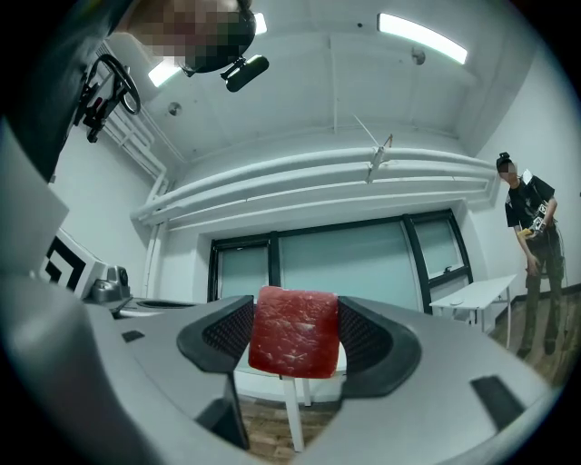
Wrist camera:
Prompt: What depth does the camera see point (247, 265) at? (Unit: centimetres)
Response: 171.2

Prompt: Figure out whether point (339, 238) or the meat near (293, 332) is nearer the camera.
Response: meat near (293, 332)

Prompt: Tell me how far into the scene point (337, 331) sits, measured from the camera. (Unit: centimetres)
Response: 8.9

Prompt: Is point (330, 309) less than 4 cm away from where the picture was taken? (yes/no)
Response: No.

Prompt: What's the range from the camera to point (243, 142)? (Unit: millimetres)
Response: 1940

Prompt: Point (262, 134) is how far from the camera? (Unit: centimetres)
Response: 186.6

